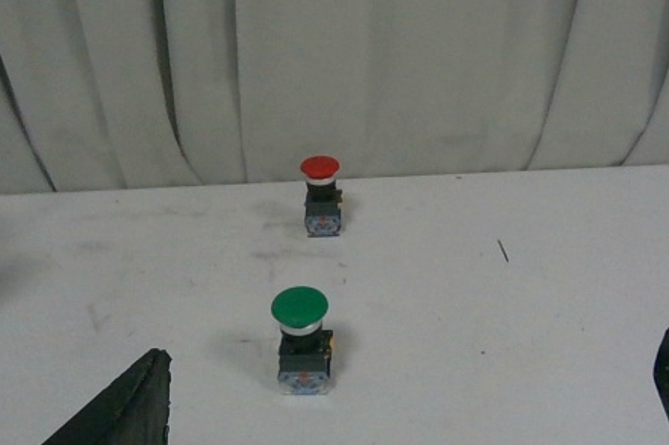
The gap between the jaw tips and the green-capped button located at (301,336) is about 30.7 cm.
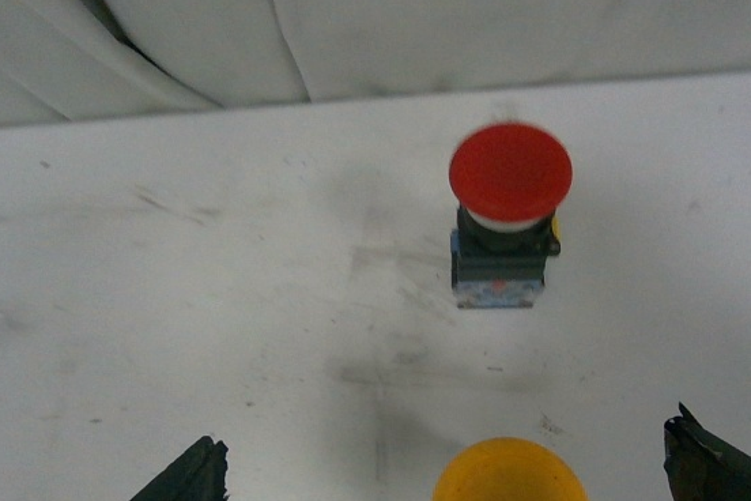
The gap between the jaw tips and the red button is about 9.1 cm.
